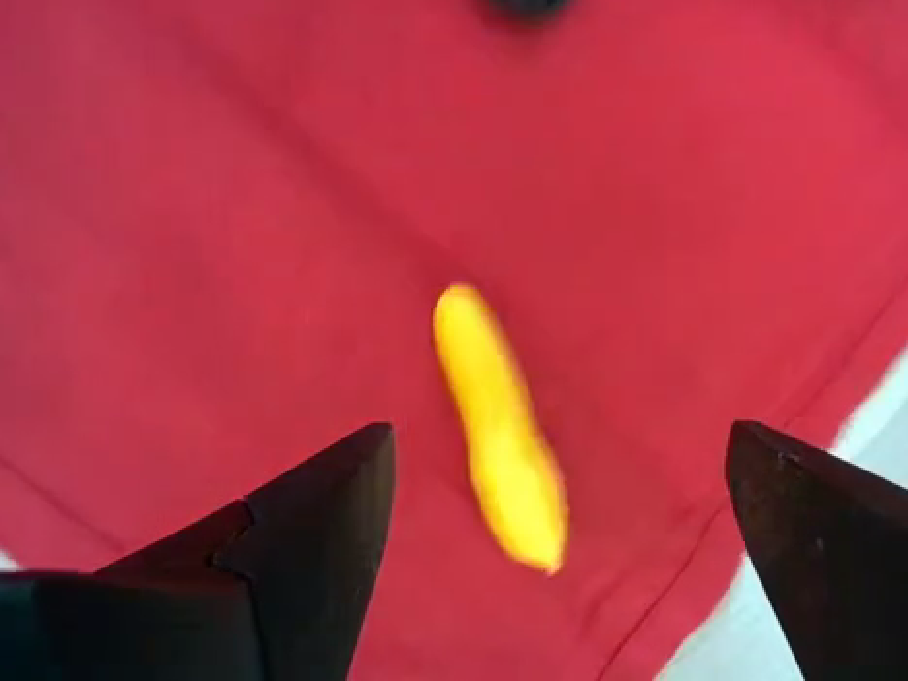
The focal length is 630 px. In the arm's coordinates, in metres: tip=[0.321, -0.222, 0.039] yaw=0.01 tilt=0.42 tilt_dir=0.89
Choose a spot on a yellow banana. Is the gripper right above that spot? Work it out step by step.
Yellow banana: pixel (513, 470)
Going straight down, the gripper lands at: (497, 422)
Offset right in the picture ≈ 0.003 m
Offset up in the picture ≈ -0.010 m
Picture right, in the arm's axes = (cos(yaw), sin(yaw)) = (cos(0.01), sin(0.01)) = (1.000, 0.010)
Picture up, in the arm's axes = (-sin(yaw), cos(yaw)) = (-0.010, 1.000)
Move = offset right × picture right + offset up × picture up = 0.003 × (1.000, 0.010) + (-0.010) × (-0.010, 1.000) = (0.003, -0.010) m
Goal = tip + move = (0.321, -0.222) + (0.003, -0.010) = (0.324, -0.232) m
Length of the move = √(0.003² + (-0.010)²) = 0.010 m
Lined up (within 0.02 m)? 0.010 < 0.02, so yes
